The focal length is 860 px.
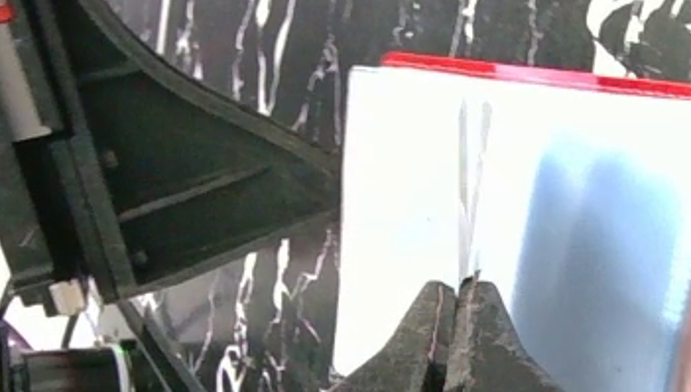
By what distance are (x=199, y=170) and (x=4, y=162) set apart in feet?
0.167

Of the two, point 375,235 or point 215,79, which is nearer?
point 375,235

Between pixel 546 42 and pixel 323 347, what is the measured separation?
0.150 metres

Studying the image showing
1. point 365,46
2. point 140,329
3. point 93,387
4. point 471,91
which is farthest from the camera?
point 140,329

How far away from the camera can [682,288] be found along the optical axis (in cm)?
15.8

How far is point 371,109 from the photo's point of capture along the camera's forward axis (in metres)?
0.257

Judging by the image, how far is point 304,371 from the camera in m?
0.328

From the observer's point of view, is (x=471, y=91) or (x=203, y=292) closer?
(x=471, y=91)

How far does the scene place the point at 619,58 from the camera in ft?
0.619

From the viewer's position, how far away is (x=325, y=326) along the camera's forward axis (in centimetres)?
31.4

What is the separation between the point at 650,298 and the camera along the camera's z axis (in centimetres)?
16.5

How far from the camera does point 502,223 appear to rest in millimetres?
212

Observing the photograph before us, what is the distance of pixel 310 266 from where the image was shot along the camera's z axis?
328 mm

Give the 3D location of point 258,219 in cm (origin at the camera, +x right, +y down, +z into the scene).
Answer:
(-2.5, 0.7, 26.6)

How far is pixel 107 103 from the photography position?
0.244m

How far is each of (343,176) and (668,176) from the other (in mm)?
131

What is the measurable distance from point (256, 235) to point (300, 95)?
0.093 metres

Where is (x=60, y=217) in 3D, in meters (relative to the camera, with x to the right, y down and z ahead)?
(-0.073, 0.006, 0.241)

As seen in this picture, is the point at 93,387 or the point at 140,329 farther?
the point at 140,329

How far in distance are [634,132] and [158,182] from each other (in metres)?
0.138

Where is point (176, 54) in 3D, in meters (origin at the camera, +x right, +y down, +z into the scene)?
(-0.090, -0.078, 0.492)

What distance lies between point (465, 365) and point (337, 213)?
0.592 feet

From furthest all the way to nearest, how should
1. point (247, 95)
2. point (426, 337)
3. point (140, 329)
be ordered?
point (140, 329) > point (247, 95) > point (426, 337)
